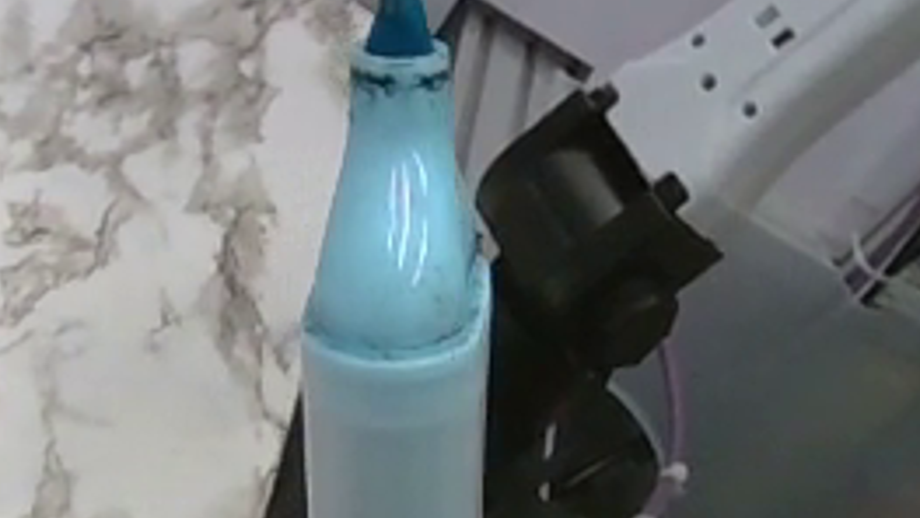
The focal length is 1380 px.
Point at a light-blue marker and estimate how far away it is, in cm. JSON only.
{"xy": [404, 299], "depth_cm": 10.1}
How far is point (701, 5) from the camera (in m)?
0.796
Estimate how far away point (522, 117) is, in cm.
78.0
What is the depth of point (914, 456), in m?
0.785
